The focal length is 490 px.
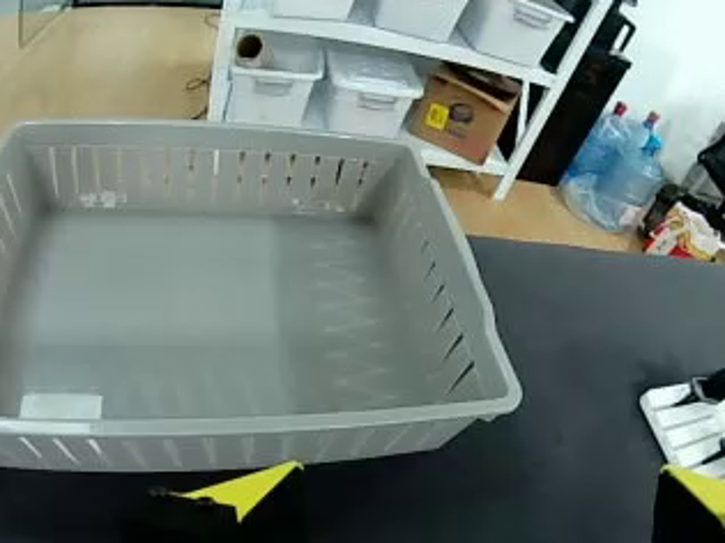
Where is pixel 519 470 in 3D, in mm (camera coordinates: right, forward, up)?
(100, 291, -133)

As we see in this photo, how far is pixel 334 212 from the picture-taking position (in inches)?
16.57

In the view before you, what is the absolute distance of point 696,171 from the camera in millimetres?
2401

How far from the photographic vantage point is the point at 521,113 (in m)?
1.768

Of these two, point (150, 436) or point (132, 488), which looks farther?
point (132, 488)

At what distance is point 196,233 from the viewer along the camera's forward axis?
0.378 m

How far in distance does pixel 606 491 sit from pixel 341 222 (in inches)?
12.06

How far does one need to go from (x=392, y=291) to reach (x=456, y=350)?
9.7 centimetres

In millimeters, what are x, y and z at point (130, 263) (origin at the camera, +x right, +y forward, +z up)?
(-180, 342, 8)

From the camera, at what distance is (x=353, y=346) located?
13.42 inches

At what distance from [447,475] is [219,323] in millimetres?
183

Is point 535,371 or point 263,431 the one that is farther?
point 535,371

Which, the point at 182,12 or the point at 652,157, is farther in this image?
the point at 182,12

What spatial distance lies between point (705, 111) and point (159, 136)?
282.8 centimetres

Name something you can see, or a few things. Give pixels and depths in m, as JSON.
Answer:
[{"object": "box", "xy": [217, 403], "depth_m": 0.287}]

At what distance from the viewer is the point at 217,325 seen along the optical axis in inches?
12.87

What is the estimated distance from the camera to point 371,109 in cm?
157.5

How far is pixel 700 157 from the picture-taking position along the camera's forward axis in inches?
82.05
